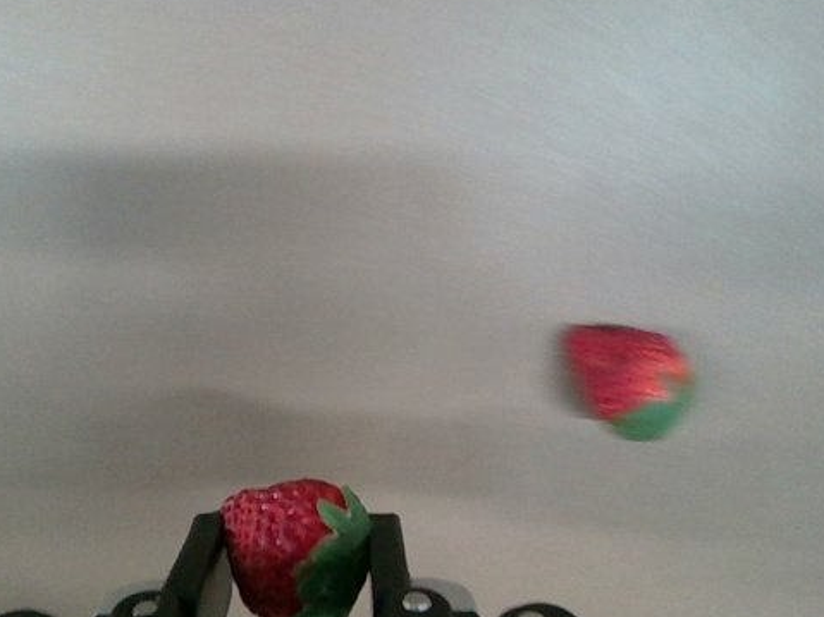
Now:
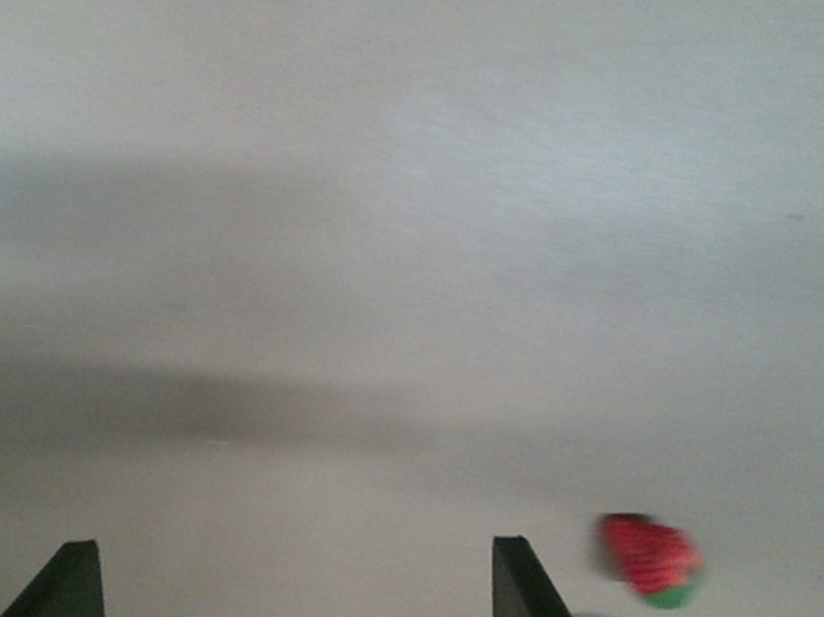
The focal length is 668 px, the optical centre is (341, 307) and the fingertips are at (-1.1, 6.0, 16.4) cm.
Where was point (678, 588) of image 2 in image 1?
[658, 407]
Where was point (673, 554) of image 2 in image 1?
[649, 362]
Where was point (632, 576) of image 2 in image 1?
[596, 401]
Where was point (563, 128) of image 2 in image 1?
out of view
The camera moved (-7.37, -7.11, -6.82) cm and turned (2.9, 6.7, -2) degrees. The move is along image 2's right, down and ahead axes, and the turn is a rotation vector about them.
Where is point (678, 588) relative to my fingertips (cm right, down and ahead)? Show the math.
Match in image 1: (658, 407)
Lens distortion: small
Without the rotation = (658, 407) rotated by (-2.9, -6.7, 2) degrees = (565, 446)
Disparity in y = 446 - 588 = -142 px
Pixels from centre = 446 - 307 = 139 px
Depth = (focal length * move down - pixels from centre * move ahead) / disparity = (668 * (-7.11) - 139 * (-6.82)) / (-142) = (-4749.48 - (-947.98)) / (-142) = -3801.5 / (-142) = 26.8 cm
Right of the camera ~ 13.7 cm
Down from the camera ~ 11.5 cm
From the fingertips = (right, down, depth) - fingertips = (13.7, 11.5, 26.8) - (-1.1, 6.0, 16.4) = (14.8, 5.5, 10.4) cm
If I closed now, would that point be between the fingertips? no
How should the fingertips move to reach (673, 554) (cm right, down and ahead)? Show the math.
Match in image 1: (649, 362)
Lens distortion: small
Without the rotation = (649, 362) rotated by (-2.9, -6.7, 2) degrees = (558, 402)
Disparity in y = 402 - 554 = -152 px
Pixels from centre = 402 - 307 = 95 px
Depth = (focal length * move down - pixels from centre * move ahead) / disparity = (668 * (-7.11) - 95 * (-6.82)) / (-152) = (-4749.48 - (-647.9)) / (-152) = -4101.58 / (-152) = 27.0 cm
Right of the camera ~ 13.6 cm
Down from the camera ~ 10.1 cm
From the fingertips = (right, down, depth) - fingertips = (13.6, 10.1, 27.0) - (-1.1, 6.0, 16.4) = (14.7, 4.1, 10.6) cm
If I closed now, would that point be between the fingertips? no
